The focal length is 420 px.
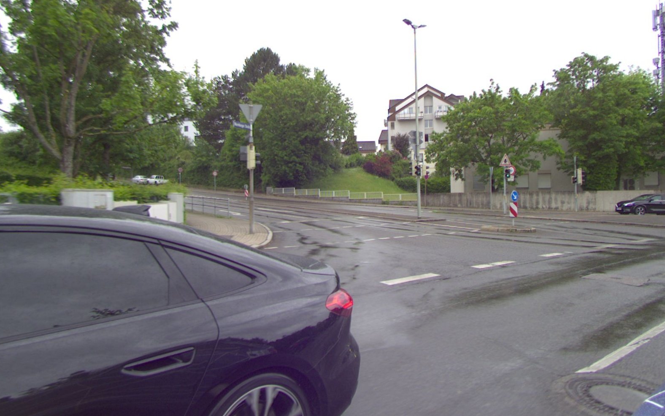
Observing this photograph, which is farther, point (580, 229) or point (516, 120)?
point (516, 120)

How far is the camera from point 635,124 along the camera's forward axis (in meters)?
35.8

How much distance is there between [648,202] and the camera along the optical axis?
30520mm

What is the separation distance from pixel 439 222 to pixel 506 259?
33.9ft

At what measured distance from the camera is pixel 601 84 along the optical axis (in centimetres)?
3479

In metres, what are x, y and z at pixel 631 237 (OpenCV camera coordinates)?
(10.46, 0.99, 14.97)

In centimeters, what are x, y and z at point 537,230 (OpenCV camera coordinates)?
(824, 86, 1709)

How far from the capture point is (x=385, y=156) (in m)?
65.8

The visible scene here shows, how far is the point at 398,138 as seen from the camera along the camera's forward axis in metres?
76.4

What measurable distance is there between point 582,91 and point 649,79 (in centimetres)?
561

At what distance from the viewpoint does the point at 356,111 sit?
5233cm

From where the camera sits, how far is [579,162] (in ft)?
125

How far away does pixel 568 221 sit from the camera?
2147 centimetres

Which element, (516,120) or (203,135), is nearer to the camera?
(516,120)

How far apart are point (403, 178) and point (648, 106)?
3172cm

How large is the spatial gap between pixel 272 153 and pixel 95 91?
3125cm

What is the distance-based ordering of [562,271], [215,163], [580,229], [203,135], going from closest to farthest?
[562,271]
[580,229]
[215,163]
[203,135]

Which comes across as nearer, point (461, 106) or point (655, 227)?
point (655, 227)

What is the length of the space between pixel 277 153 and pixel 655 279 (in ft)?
145

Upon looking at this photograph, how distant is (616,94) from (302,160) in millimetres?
30993

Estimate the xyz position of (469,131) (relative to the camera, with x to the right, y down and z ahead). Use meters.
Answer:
(12.82, -6.85, 39.32)

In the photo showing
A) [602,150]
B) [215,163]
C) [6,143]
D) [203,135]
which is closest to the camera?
[6,143]

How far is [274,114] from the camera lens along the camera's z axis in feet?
185
